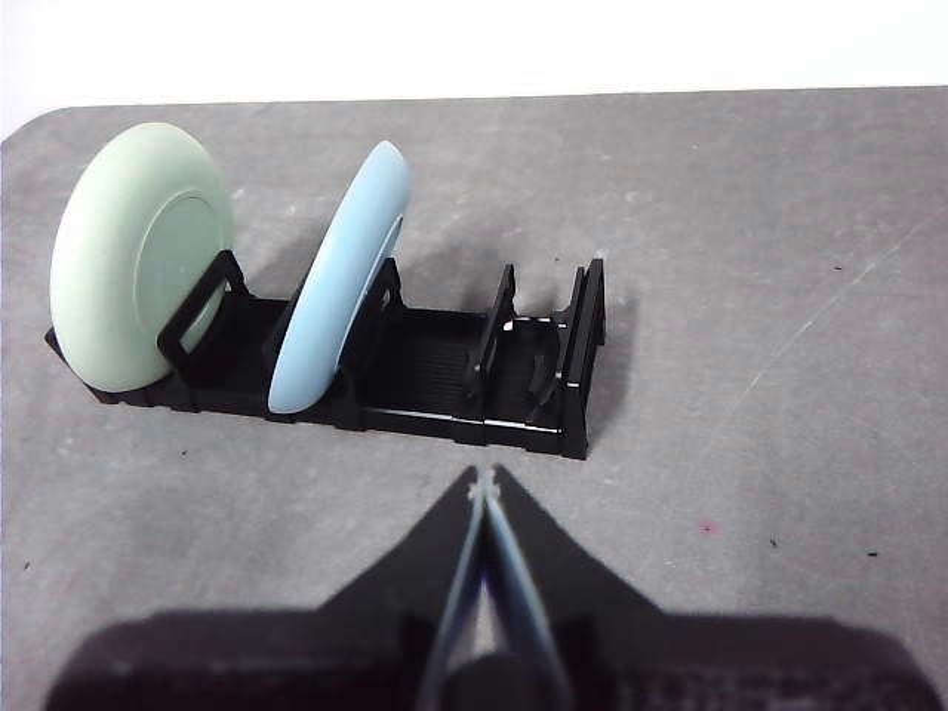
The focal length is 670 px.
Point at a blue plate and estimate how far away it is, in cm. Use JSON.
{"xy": [366, 222], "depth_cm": 38.0}
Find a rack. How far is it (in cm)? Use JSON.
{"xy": [498, 376], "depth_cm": 50.5}
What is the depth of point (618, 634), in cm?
5.6
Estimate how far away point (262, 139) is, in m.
0.825
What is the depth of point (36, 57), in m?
0.919
